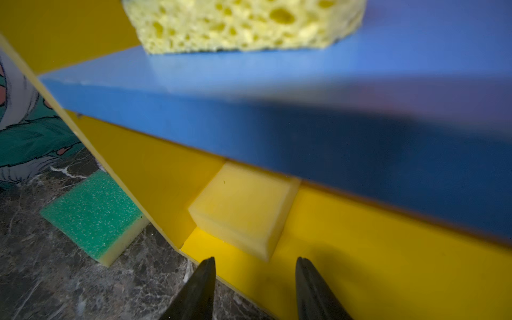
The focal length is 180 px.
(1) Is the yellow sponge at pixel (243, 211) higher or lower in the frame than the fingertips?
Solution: higher
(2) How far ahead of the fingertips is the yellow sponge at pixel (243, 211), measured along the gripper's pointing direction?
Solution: 46 mm
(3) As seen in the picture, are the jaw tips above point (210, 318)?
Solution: yes
